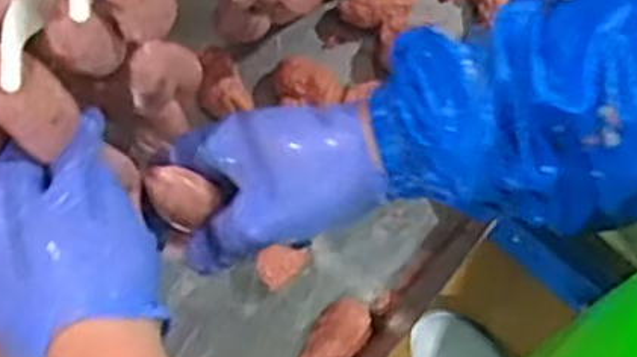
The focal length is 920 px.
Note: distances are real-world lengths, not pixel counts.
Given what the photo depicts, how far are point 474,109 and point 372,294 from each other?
0.28 m

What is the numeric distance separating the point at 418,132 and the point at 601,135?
3.20 inches

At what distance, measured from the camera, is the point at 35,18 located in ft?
1.26

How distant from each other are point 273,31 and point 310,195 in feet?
0.85

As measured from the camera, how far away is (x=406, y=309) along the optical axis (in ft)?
2.11

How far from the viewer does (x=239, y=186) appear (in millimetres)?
457

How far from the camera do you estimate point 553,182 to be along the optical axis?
0.40 metres

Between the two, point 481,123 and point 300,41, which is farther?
point 300,41

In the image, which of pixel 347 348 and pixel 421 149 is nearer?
pixel 421 149

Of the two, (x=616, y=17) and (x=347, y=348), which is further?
(x=347, y=348)

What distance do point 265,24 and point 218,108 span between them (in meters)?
0.07

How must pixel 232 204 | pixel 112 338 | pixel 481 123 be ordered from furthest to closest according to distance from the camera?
pixel 232 204
pixel 481 123
pixel 112 338

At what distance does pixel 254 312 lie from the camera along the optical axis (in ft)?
2.15

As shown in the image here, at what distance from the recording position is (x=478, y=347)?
4.113ft

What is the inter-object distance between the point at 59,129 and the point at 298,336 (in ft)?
0.99

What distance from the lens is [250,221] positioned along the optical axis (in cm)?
45.0

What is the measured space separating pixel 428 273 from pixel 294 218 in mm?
234

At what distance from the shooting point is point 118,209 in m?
0.40

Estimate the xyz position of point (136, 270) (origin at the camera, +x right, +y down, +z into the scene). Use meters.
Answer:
(-0.075, 0.038, 0.384)

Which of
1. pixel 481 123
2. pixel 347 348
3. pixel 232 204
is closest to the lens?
pixel 481 123

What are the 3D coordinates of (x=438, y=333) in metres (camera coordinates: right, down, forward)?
(0.163, 0.211, 1.258)

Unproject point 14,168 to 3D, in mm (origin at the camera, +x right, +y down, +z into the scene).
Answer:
(-132, -4, 403)

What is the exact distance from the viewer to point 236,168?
17.88 inches
